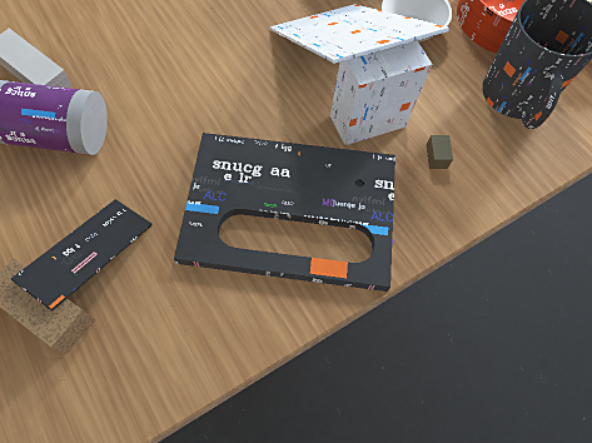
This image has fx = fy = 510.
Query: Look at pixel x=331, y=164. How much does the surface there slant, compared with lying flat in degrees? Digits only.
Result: 0
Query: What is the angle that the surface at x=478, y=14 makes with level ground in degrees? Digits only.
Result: 89
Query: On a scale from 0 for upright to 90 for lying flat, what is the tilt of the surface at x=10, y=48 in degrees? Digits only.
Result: 90
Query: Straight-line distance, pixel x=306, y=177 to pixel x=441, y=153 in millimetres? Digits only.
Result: 147
